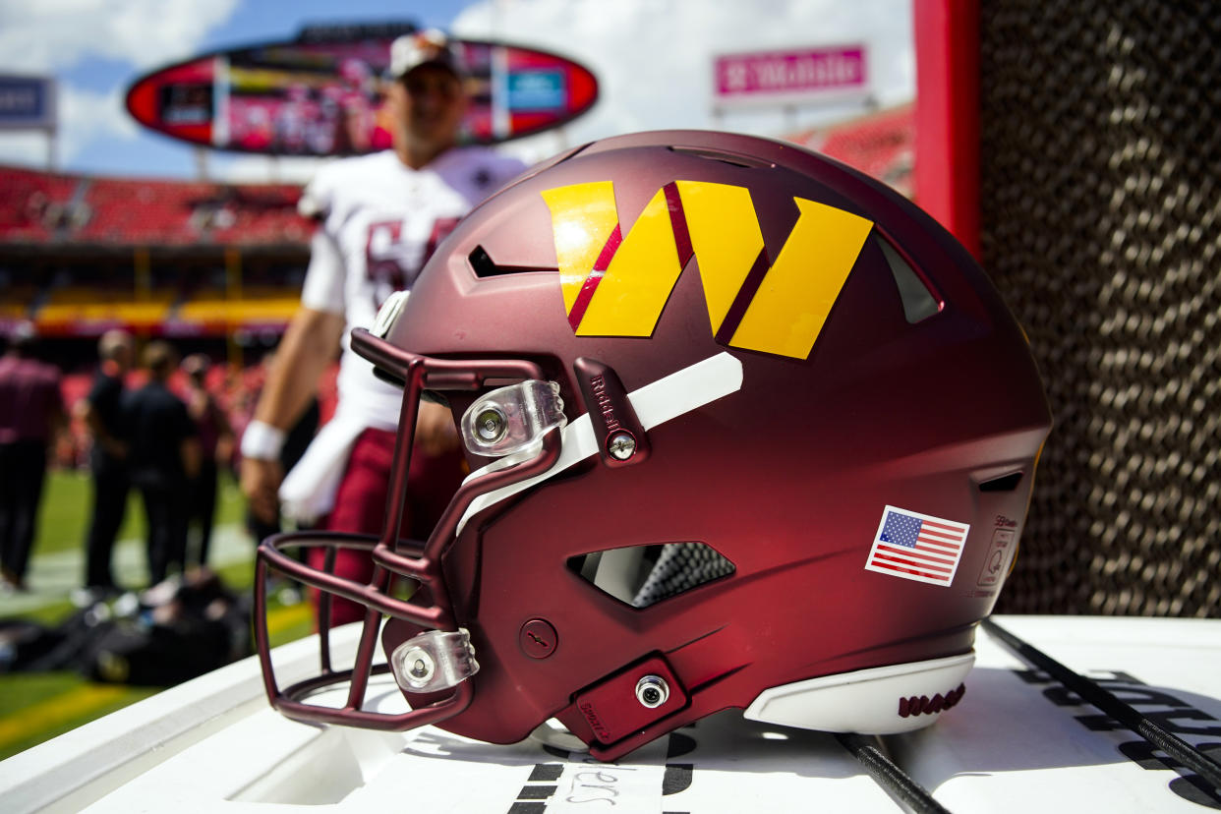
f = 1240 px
Question: Which one is more in the foreground, the white jersey @ (x=368, y=272) or pixel (x=818, y=650)?
Answer: pixel (x=818, y=650)

Question: What depth would a depth sensor at the camera report for the white baseball cap @ (x=423, y=53) (cm)? Leave out the unit.
Answer: 326

Question: Pixel (x=640, y=334) vs pixel (x=326, y=308), which is nearer the lens?
Answer: pixel (x=640, y=334)

Question: Find the depth of the person standing on sideline @ (x=349, y=294). Answer in cm. Leave out the unit.
Answer: 323

Question: Guess how far pixel (x=444, y=112) is from the lens. Answer in cm. Leave out the unit.
Answer: 331

Question: how far between the person standing on sideline @ (x=349, y=294) and pixel (x=818, y=650)
Answer in cm. Leave out the unit.
Answer: 169

